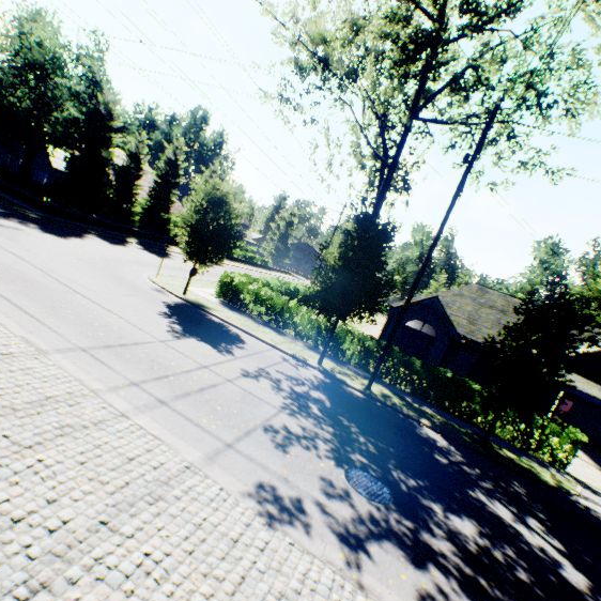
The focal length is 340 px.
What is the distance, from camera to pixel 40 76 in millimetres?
24796

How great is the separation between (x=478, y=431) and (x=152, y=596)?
1504 centimetres

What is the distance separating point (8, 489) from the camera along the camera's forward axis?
419 cm

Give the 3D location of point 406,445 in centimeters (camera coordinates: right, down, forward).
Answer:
(332, 456, 1070)

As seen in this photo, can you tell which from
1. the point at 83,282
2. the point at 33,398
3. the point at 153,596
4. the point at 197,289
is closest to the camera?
the point at 153,596

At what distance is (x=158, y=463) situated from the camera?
563cm

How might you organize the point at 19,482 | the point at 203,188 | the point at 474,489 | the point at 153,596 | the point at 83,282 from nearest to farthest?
the point at 153,596 < the point at 19,482 < the point at 474,489 < the point at 83,282 < the point at 203,188

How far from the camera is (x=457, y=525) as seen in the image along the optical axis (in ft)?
24.6

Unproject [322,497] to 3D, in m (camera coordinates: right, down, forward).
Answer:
(0.42, 3.83, 6.56)

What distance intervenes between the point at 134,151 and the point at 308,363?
28533mm

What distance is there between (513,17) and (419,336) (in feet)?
58.6

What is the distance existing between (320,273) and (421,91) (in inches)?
424

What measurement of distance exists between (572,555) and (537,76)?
15.6 meters

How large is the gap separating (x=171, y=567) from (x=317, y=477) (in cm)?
364

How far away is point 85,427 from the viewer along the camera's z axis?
5746 mm

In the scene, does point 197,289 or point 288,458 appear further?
point 197,289

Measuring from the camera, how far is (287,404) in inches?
396

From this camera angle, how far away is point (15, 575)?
3384 mm

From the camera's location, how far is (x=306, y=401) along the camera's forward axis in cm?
1086

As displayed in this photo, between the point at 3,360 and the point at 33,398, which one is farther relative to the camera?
the point at 3,360

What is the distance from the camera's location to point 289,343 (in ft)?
54.8

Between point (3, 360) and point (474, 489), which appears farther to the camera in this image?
point (474, 489)

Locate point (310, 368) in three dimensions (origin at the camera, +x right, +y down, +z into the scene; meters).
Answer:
(0.42, 2.93, 14.61)
